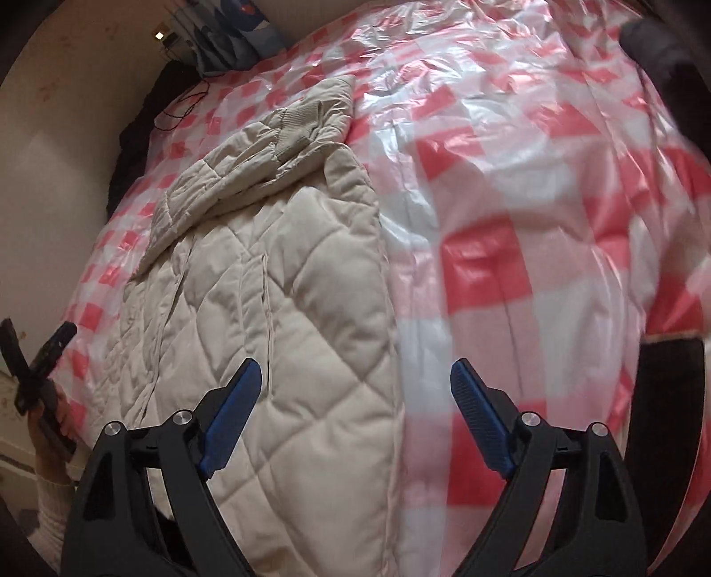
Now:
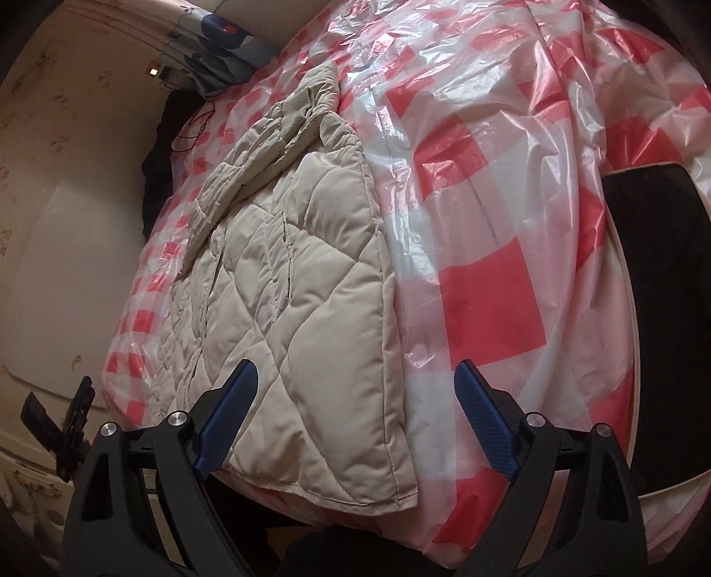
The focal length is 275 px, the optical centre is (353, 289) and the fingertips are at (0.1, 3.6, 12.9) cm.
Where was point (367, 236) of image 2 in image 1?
[380, 355]
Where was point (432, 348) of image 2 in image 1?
[432, 487]
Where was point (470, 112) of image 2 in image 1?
[525, 217]
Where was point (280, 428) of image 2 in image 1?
[261, 536]
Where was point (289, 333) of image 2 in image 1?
[271, 442]
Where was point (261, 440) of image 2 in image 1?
[239, 534]
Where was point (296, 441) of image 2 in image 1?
[283, 553]
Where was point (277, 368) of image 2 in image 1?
[253, 469]
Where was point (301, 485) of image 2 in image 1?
out of view
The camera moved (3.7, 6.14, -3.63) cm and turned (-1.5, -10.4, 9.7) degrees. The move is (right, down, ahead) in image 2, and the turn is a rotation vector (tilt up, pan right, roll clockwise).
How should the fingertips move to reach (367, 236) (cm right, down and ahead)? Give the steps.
Match in image 1: (380, 355)
Lens distortion: small
With the camera's turn undone = (380, 355) rotated by (1.5, 10.4, -9.7) degrees = (442, 340)
Disparity in y = 340 − 236 = 104 px
Pixels from centre = 340 − 289 = 51 px
Depth = (focal length × move down − pixels from centre × move ahead) ÷ disparity = (275 × 6.14 − 51 × (-3.63)) ÷ 104 = (1688.5 − (-185.13)) ÷ 104 = 1873.63 ÷ 104 = 18.0 cm
Right of the camera = (x − centre x) × depth ÷ focal length = (367 − 353) × 18.0 ÷ 275 = 0.9 cm
Down from the camera = (y − centre y) × depth ÷ focal length = (236 − 289) × 18.0 ÷ 275 = -3.5 cm
From the fingertips = (right, down, depth) − fingertips = (0.9, -3.5, 18.0) − (0.1, 3.6, 12.9) = (0.8, -7.1, 5.1) cm
Is that point where the fingertips would close? no
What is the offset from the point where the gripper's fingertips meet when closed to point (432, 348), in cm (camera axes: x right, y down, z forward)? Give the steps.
Match in image 1: (432, 487)
Lens distortion: too large to triangulate
Estimated depth ≈ 14.1 cm
Right of the camera ≈ 4.3 cm
Down from the camera ≈ 3.2 cm
From the fingertips = (right, down, depth) − fingertips = (4.3, 3.2, 14.1) − (0.1, 3.6, 12.9) = (4.2, -0.4, 1.2) cm
Is that point where the fingertips would close? maybe
